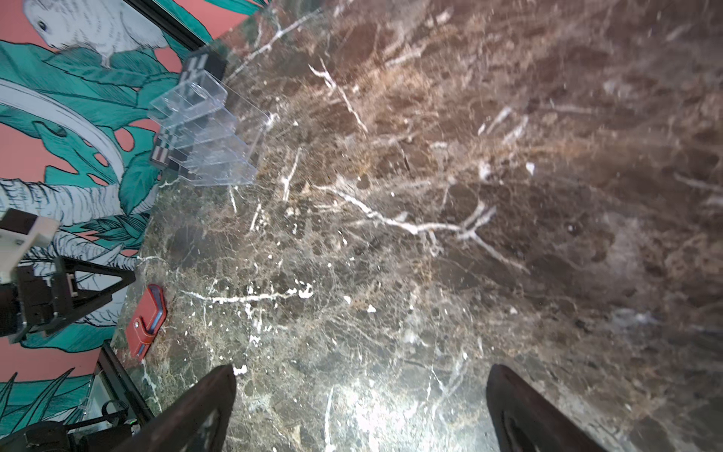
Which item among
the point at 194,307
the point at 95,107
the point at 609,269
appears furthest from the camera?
the point at 95,107

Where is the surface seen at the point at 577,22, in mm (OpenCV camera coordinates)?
(163, -146, 189)

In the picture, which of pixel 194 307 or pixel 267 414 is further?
pixel 194 307

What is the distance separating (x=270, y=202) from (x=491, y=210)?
27.4cm

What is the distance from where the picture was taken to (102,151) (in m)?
0.556

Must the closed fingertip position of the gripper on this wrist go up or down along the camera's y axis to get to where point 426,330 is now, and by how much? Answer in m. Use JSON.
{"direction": "down", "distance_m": 0.022}

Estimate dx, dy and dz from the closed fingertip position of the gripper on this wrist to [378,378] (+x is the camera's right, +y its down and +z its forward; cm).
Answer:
(1.7, 6.5, 12.0)

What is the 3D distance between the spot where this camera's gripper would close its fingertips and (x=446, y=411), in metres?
0.128

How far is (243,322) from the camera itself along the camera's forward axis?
0.329 m

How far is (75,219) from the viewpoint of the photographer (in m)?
0.531

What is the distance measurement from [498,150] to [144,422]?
60.6cm

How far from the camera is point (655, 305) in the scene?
138 mm

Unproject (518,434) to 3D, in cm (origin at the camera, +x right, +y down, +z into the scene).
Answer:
(5.1, 6.0, 8.0)

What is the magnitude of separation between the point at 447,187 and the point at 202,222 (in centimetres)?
42.4

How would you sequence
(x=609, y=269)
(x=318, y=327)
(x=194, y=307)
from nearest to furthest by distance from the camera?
1. (x=609, y=269)
2. (x=318, y=327)
3. (x=194, y=307)

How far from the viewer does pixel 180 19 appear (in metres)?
0.614

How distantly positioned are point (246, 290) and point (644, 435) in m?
0.365

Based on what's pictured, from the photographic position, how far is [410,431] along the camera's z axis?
0.193 m

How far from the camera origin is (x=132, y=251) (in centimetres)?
61.4

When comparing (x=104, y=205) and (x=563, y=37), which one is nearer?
(x=563, y=37)

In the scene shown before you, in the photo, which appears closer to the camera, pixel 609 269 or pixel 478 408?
pixel 609 269

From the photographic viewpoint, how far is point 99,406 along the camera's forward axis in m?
0.524

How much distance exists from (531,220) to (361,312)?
153 mm

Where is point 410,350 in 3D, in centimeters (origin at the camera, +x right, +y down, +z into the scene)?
(4.3, 8.9, 20.5)

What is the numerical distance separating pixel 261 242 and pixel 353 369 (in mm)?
199

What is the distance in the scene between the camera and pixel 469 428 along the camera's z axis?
173 mm

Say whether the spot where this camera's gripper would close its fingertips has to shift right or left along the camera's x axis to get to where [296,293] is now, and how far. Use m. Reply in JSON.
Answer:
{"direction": "left", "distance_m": 0.071}
